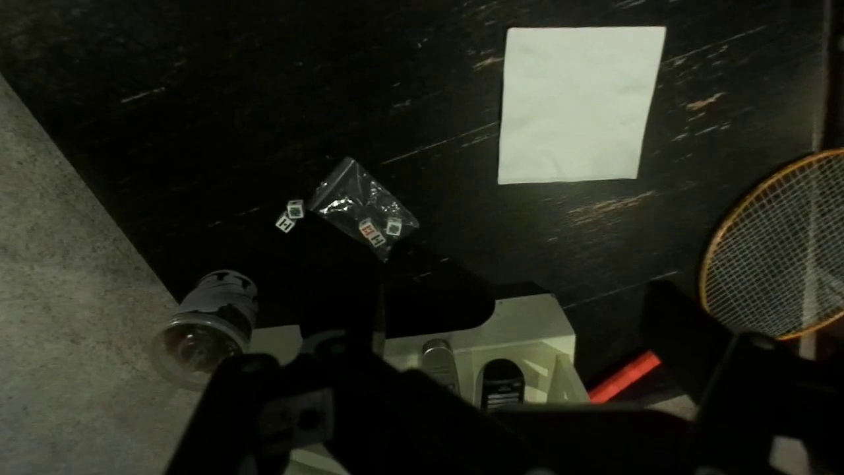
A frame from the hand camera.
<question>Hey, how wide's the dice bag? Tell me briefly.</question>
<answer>Looks like 2.9 inches.</answer>
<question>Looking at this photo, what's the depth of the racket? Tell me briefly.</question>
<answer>Somewhere near 24.2 inches.</answer>
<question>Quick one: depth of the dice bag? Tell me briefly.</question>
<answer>I'd estimate 22.1 inches.</answer>
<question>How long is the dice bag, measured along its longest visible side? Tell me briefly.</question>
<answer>4.4 inches end to end.</answer>
